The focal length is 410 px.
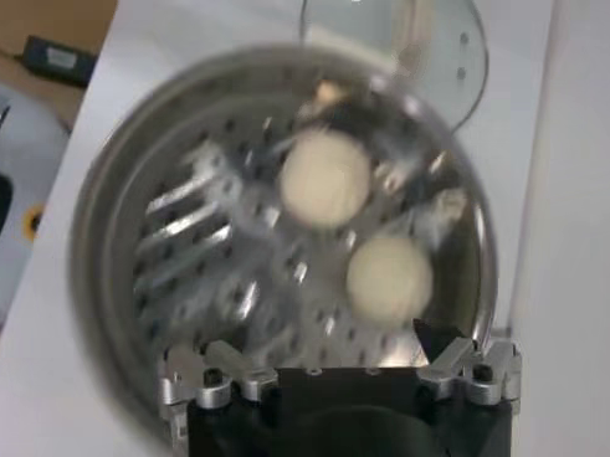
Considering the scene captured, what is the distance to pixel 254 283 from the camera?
1.097ft

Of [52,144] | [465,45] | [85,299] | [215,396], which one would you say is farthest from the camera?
[52,144]

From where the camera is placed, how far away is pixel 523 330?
53.0 centimetres

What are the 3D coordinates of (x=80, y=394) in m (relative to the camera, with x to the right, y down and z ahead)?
(-0.234, 0.172, 0.424)

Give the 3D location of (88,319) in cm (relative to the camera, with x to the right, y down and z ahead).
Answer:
(-12.8, 5.4, 24.3)

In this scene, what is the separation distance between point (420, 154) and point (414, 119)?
0.101ft

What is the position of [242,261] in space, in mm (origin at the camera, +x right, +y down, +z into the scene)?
(-50, 27, 335)

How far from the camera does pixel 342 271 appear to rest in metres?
0.35

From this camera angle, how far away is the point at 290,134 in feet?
1.19

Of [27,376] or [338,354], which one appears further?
[27,376]

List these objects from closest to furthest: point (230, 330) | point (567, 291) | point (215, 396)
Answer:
point (215, 396) < point (230, 330) < point (567, 291)

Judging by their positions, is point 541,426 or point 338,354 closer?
point 338,354

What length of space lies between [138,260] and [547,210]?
0.53m

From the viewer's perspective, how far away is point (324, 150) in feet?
1.07

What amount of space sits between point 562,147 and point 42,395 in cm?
71.4

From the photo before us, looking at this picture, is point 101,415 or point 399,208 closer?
point 399,208

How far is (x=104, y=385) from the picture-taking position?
0.797 feet

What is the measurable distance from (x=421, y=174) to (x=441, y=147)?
3.2 centimetres

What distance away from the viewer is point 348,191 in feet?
1.06

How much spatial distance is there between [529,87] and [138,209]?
588 mm

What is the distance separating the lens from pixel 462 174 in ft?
1.05

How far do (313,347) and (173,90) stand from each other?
22.2 cm

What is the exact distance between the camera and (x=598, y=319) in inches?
20.36
